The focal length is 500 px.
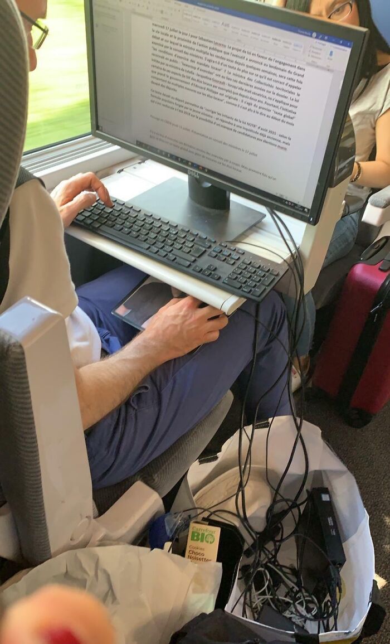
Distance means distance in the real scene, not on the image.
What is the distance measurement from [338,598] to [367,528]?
161mm

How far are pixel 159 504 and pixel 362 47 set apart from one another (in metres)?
0.83

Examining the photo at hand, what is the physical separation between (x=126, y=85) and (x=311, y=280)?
0.61 metres

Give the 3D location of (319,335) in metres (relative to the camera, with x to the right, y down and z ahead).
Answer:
(0.41, 0.04, 1.63)

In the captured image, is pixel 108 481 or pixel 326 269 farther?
pixel 326 269

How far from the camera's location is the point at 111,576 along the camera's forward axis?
731mm

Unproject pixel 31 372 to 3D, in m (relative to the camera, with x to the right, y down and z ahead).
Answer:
(-0.17, 0.05, 0.52)

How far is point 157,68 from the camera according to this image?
3.38 feet

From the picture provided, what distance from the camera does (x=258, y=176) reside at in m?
1.03

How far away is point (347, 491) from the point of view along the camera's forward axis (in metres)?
1.20

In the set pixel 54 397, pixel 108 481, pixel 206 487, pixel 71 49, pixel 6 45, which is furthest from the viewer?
pixel 71 49

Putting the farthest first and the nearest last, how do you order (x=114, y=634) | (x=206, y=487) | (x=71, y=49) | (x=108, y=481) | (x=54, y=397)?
(x=71, y=49), (x=206, y=487), (x=108, y=481), (x=114, y=634), (x=54, y=397)

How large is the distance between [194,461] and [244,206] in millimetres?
603

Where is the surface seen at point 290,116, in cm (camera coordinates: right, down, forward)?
(18, -38, 92)

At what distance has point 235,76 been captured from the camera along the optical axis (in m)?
0.94

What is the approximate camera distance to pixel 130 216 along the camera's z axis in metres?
1.12

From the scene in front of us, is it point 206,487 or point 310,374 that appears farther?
point 310,374

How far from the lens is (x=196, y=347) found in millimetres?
998

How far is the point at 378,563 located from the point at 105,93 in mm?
1335

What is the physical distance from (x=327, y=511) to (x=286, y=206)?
0.72 meters

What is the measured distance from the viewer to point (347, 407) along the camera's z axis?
1.57m

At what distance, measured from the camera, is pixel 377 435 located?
1.59m

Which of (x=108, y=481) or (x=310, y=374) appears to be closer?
(x=108, y=481)
